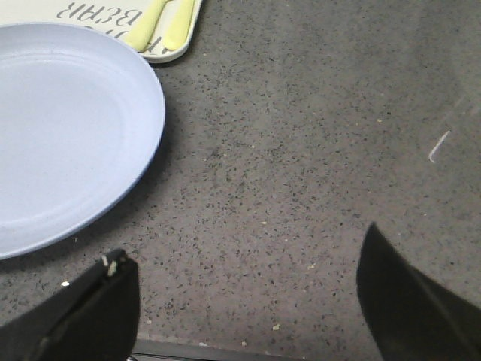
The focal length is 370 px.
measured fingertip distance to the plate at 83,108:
26 cm
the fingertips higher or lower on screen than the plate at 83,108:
lower
